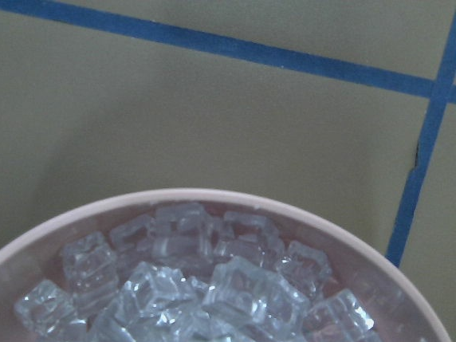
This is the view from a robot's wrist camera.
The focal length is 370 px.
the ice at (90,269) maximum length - 3 centimeters.
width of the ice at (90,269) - 2 centimeters.
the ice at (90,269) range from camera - 17 centimeters.
